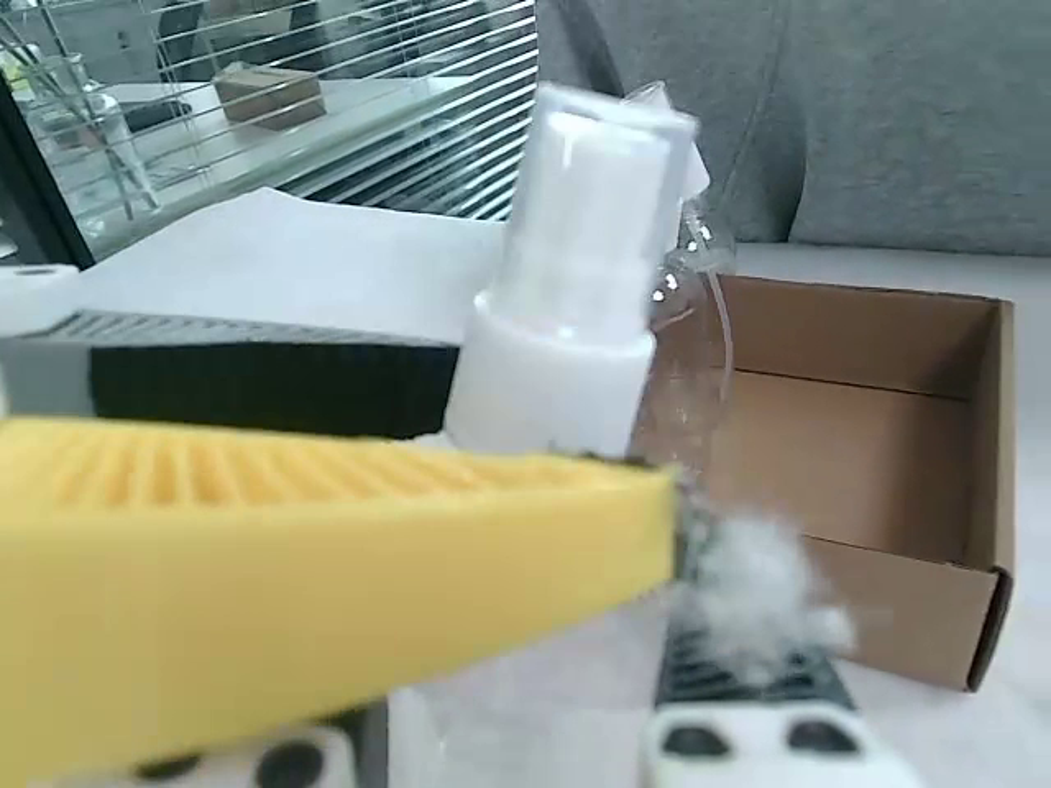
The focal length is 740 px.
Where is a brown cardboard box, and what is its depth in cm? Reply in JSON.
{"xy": [871, 426], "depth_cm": 31.5}
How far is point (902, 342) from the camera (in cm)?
32.1
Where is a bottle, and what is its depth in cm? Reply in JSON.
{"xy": [555, 353], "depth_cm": 8.6}
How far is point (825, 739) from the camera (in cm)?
7.1
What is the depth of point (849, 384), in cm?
34.0
